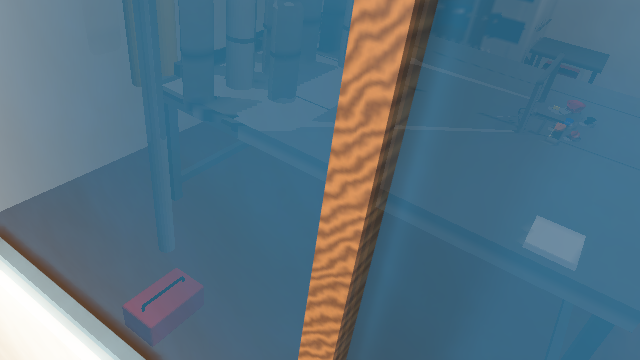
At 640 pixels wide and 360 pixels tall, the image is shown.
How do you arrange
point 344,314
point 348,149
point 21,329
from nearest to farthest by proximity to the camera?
point 348,149 → point 344,314 → point 21,329

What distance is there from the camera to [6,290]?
1339mm

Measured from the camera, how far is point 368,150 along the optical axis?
1.379 feet

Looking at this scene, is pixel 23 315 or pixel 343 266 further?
pixel 23 315

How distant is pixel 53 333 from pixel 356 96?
122.7 centimetres

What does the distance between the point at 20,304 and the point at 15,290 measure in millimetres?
55

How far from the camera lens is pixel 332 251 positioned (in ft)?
1.658

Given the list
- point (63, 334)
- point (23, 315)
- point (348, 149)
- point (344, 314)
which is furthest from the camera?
point (23, 315)

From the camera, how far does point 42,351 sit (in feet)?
4.617

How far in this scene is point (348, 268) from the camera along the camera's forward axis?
502 mm

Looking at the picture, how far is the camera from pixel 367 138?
41.5 cm

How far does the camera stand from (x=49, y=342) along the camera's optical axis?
1311 millimetres

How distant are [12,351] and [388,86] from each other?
188.1cm

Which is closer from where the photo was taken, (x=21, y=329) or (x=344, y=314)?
(x=344, y=314)

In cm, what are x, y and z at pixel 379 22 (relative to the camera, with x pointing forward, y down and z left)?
(36.2, -12.3, -4.6)

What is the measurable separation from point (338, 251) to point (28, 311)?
1.191 meters

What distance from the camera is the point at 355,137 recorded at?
0.422m

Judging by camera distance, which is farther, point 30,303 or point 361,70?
point 30,303

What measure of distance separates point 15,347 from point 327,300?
1577mm

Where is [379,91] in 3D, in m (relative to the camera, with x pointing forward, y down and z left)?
(0.388, -0.074, -0.050)

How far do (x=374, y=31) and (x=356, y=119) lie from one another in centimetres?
7.9

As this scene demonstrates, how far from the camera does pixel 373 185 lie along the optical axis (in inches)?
17.20

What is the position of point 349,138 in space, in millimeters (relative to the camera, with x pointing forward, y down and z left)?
(427, -38, -27)
